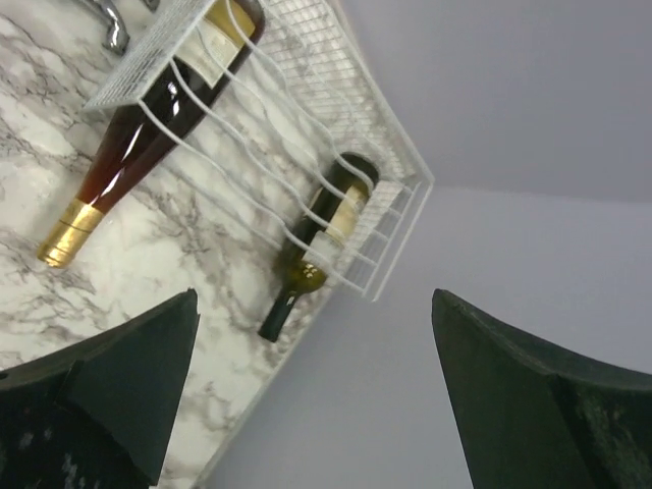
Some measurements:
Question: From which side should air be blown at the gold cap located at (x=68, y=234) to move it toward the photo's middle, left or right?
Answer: Left.

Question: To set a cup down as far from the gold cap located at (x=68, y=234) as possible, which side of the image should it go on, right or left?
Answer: Right.

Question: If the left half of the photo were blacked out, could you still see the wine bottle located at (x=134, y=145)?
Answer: No.

